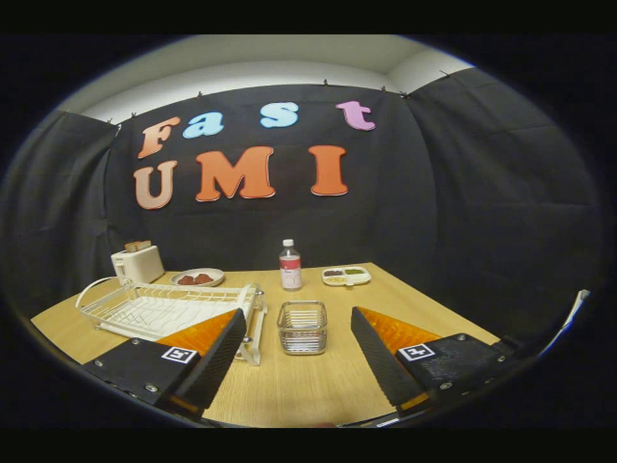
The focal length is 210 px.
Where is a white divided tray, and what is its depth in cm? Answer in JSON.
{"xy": [346, 276], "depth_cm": 66.0}
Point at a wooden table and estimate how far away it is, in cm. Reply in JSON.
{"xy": [292, 385], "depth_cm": 23.7}
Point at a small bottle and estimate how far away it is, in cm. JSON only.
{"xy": [290, 265], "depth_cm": 58.2}
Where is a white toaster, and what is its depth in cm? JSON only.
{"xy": [137, 262], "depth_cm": 58.2}
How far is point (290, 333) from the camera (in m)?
0.307
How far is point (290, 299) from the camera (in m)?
0.551
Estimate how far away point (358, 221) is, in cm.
84.9
